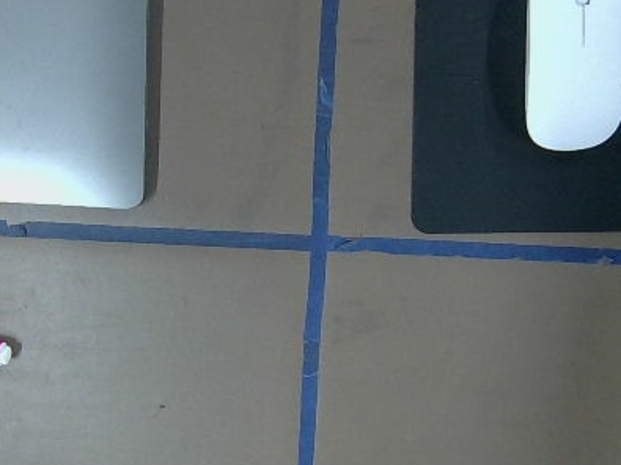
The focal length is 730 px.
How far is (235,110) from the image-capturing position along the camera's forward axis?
437mm

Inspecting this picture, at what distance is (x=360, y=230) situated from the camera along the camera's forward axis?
17.62 inches

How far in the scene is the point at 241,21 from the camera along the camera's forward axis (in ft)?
1.416

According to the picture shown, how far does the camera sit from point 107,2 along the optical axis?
0.424m

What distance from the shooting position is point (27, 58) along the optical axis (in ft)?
1.397

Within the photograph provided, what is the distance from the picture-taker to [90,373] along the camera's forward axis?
0.453 m

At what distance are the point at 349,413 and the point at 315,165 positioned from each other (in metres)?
0.159

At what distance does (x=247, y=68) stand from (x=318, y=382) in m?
0.198

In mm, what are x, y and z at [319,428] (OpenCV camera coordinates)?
(6, 126, 461)

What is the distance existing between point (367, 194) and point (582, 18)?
0.505 ft

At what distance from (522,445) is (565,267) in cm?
11.9

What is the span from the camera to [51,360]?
451 millimetres

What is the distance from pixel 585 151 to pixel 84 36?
0.304m

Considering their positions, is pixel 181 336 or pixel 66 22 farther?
pixel 181 336

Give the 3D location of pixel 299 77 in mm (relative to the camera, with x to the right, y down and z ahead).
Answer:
(-7, -91, 436)

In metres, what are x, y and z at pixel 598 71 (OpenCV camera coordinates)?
(0.162, -0.090, 0.418)

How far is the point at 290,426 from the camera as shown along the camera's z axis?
18.13 inches

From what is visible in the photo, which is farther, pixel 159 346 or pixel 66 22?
pixel 159 346

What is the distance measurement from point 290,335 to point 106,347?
0.116 m

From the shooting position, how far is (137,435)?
18.04 inches
